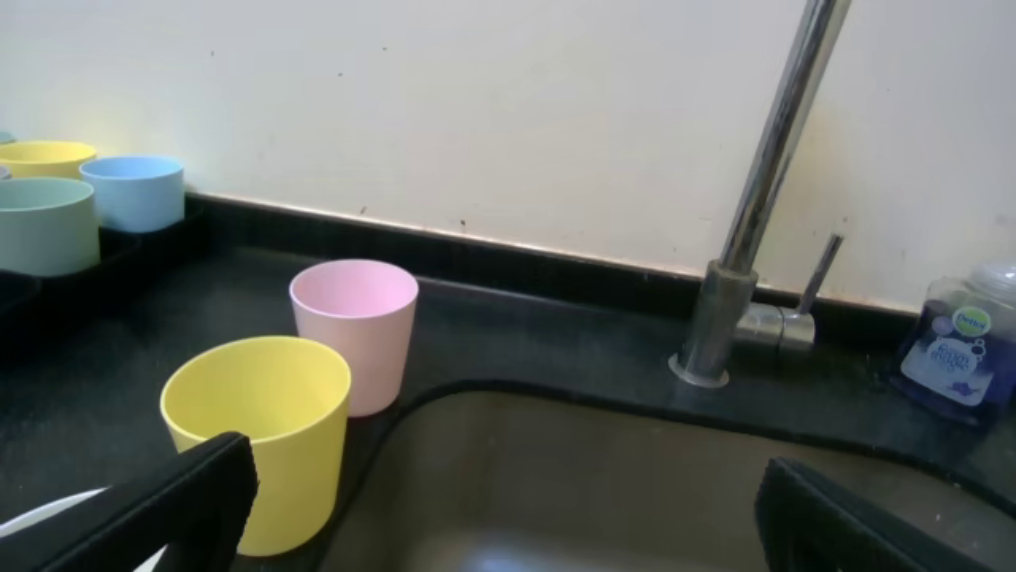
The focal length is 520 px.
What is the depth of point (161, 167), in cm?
47.6
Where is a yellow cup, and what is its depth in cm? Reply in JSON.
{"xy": [262, 388], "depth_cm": 26.2}
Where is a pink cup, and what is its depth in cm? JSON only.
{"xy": [354, 294], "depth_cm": 34.1}
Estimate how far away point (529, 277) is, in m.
0.502
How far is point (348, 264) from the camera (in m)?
0.338
